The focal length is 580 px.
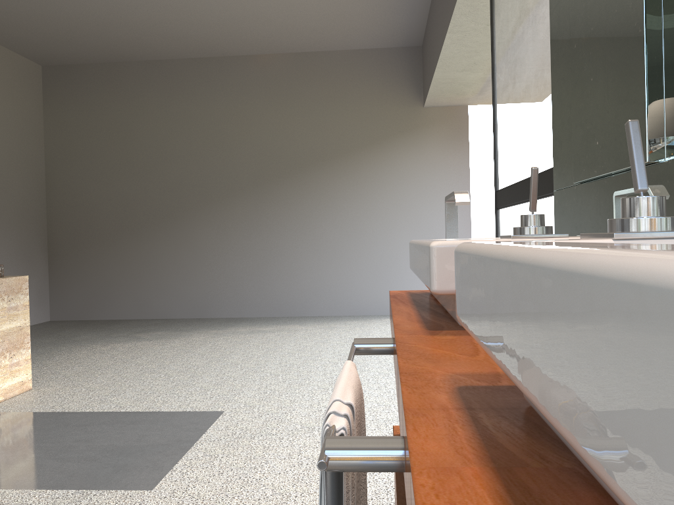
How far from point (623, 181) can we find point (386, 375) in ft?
8.82

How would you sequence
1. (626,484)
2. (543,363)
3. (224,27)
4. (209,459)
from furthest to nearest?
(224,27), (209,459), (543,363), (626,484)

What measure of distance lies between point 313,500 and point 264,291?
15.8ft

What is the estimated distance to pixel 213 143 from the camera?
22.0ft

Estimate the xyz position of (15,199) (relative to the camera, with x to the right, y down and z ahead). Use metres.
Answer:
(-3.47, -0.51, 6.30)

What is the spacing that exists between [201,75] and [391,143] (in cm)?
232

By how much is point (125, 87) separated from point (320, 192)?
2587 millimetres

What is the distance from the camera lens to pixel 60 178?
270 inches

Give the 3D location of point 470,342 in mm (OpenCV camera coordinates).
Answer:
(195, 140, 852)

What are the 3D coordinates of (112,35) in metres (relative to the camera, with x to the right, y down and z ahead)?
(-2.28, -2.15, 5.91)

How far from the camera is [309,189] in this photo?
662cm

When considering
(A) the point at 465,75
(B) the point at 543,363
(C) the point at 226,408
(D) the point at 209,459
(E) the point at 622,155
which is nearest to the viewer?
(B) the point at 543,363

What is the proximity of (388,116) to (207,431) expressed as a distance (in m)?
4.65

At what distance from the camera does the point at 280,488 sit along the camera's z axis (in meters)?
2.03

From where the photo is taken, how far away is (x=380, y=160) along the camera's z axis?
258 inches

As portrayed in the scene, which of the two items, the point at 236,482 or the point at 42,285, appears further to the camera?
the point at 42,285

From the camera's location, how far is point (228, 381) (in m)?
3.64

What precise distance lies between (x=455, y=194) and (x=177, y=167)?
5626mm

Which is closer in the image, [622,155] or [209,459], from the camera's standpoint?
[622,155]

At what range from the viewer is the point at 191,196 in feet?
22.1

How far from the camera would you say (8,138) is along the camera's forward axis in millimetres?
6212

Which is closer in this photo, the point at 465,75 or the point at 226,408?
the point at 226,408

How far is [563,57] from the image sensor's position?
1513mm
